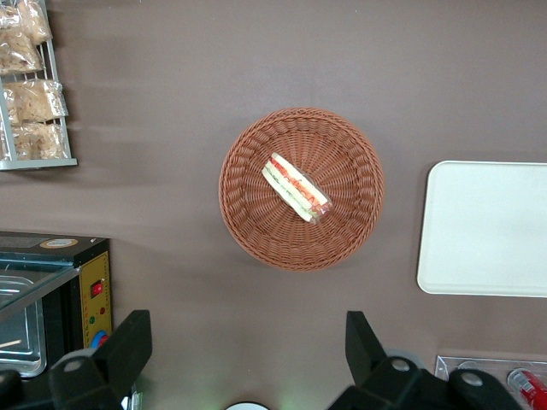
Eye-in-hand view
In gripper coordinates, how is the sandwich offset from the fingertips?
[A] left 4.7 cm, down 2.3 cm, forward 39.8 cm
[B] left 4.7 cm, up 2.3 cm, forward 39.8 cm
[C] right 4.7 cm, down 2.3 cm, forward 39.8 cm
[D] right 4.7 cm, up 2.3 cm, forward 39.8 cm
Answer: [D]
